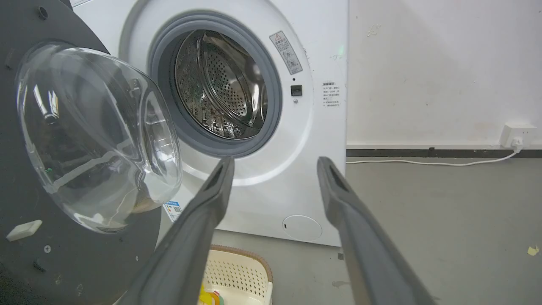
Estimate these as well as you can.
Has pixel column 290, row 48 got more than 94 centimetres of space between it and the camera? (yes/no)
No
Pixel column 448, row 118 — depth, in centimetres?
That's 81.7 centimetres.
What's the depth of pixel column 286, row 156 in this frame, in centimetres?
The camera is 49.7 centimetres from pixel column 286, row 156.
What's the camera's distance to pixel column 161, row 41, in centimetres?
It's roughly 44.6 centimetres from the lens.
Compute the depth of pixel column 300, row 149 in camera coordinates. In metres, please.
Roughly 0.463 metres from the viewpoint.
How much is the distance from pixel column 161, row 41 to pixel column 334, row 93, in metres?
Roughly 0.385 metres.
